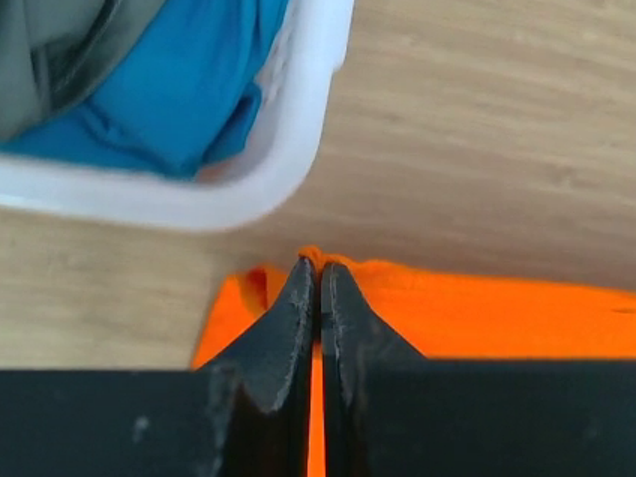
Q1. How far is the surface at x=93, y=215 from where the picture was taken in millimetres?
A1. 177 mm

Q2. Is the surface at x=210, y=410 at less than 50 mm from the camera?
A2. Yes

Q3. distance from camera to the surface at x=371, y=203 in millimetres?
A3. 302 mm

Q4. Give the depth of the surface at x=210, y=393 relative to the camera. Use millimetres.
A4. 34 mm

